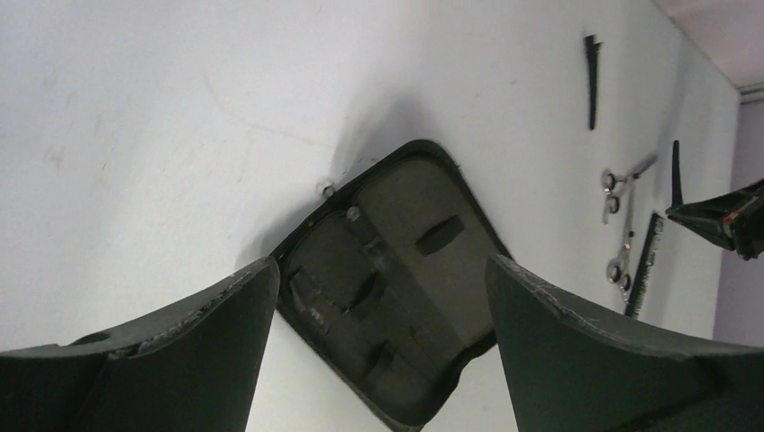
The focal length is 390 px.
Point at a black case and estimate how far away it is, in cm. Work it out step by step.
Pixel: (383, 301)
Edge pixels: (325, 360), (481, 211)
Apparent size = √((481 − 325)² + (360 − 211)²) = 216 px
True size ≈ 17.9 cm
Depth = focal length × true size ÷ apparent size = 390 × 17.9 ÷ 216 = 32.3 cm
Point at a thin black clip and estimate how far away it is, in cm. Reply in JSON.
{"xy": [593, 47], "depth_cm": 49.1}
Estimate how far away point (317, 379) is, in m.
0.315
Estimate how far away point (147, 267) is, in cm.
25.6
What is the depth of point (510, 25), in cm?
42.8
